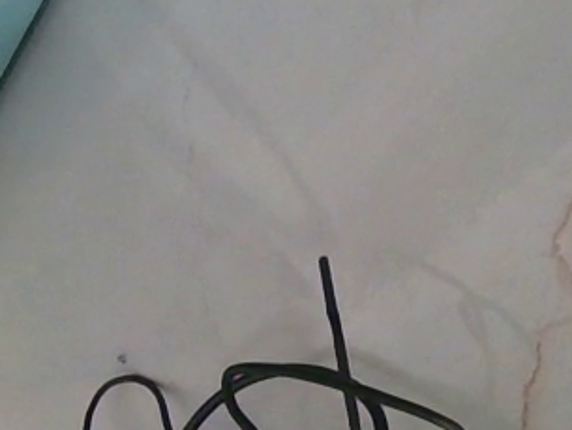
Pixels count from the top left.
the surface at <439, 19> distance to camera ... 0.13 meters
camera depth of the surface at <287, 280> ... 0.16 meters
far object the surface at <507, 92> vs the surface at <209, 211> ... the surface at <209, 211>
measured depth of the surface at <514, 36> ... 0.12 meters
